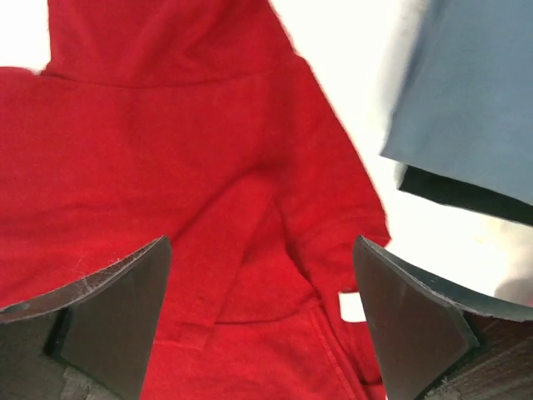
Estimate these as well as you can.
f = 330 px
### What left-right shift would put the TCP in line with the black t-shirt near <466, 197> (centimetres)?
Right 16.7 cm.

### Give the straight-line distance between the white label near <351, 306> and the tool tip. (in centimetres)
19.4 cm.

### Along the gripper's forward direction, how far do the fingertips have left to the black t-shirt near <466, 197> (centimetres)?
9.0 cm.

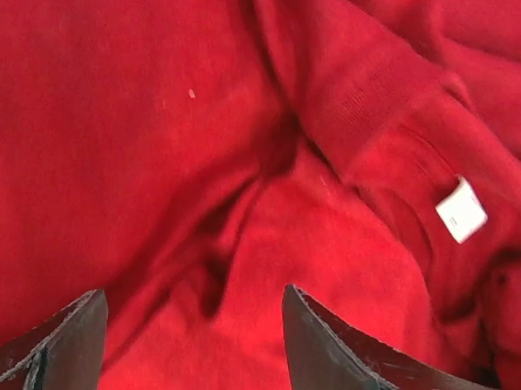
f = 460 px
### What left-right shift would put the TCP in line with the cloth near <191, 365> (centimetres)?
Left 0.1 cm.

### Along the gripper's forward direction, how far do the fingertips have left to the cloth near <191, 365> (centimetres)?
0.8 cm.

